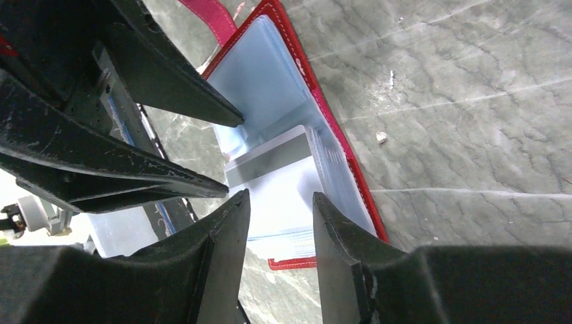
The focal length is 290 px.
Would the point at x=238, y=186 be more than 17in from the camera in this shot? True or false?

false

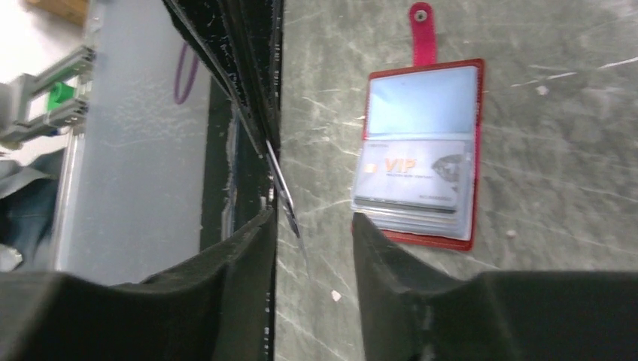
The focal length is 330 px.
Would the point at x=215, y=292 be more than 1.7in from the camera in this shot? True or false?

true

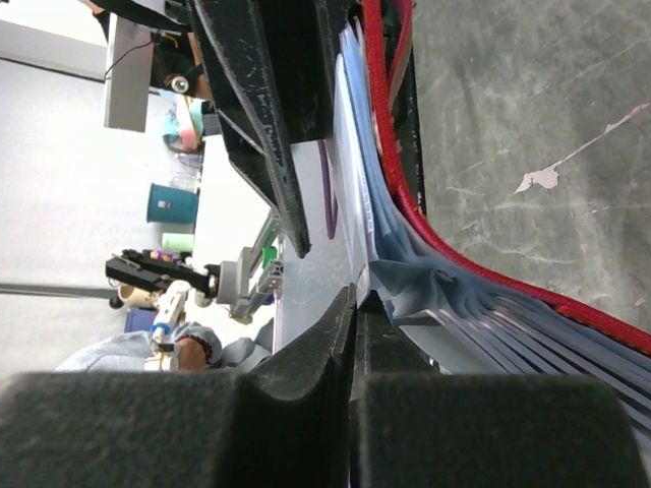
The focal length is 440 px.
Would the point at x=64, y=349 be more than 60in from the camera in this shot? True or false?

true

